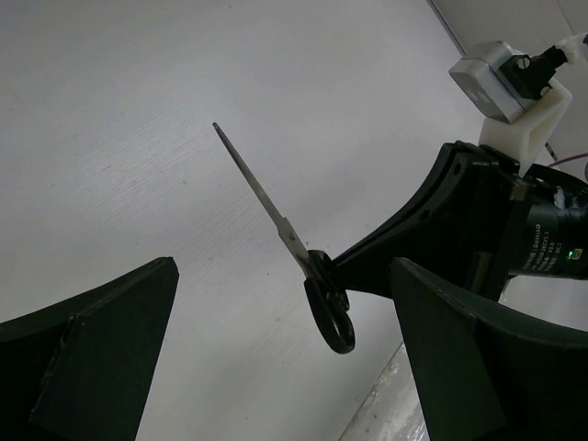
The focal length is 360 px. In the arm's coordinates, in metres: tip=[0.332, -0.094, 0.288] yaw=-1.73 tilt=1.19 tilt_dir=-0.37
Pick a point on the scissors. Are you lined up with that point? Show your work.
Scissors: pixel (327, 298)
Going straight down, the gripper lands at: (174, 297)
Gap right in the picture ≈ 0.058 m
Gap up in the picture ≈ -0.010 m
Picture right, in the arm's axes = (cos(yaw), sin(yaw)) = (cos(-1.73), sin(-1.73)) = (-0.159, -0.987)
Picture up, in the arm's axes = (-sin(yaw), cos(yaw)) = (0.987, -0.159)
Move = gap right × picture right + gap up × picture up = 0.058 × (-0.159, -0.987) + (-0.010) × (0.987, -0.159) = (-0.019, -0.056) m
New position = tip + move = (0.332, -0.094) + (-0.019, -0.056) = (0.313, -0.150) m
Length of the move = √((-0.019)² + (-0.056)²) = 0.059 m
Lined up (within 0.02 m)? 0.059 ≥ 0.02, so no
